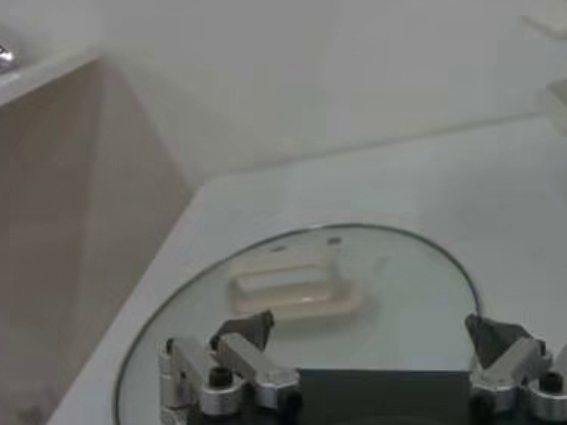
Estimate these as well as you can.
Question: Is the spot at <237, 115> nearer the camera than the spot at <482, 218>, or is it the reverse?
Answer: spot at <482, 218>

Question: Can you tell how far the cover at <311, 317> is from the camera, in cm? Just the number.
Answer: 39.8

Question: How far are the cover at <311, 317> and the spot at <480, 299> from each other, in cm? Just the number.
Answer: 13.1

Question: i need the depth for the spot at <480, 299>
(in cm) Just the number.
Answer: 36.1

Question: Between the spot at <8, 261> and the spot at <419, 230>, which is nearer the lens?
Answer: spot at <419, 230>

